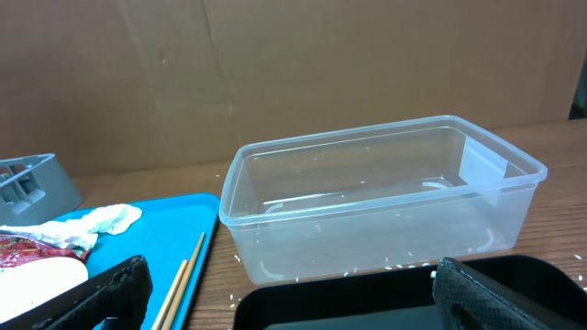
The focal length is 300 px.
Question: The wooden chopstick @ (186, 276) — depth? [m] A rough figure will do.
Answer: roughly 0.34 m

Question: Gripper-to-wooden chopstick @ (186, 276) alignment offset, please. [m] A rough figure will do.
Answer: left 0.12 m and down 0.19 m

